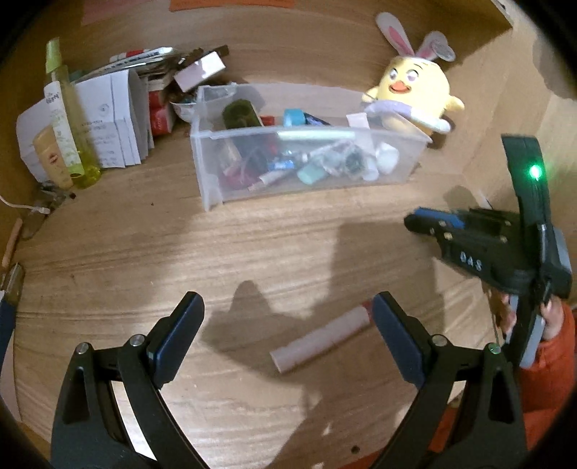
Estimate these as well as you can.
the surface at 151,145 distance to camera: 258mm
viewer distance to the surface at 214,308: 142mm
the surface at 250,182/the surface at 168,156 closer to camera: the surface at 250,182
measured depth of the surface at 159,88: 212mm
depth of the surface at 150,322: 127mm
the surface at 294,312 depth estimate: 147mm
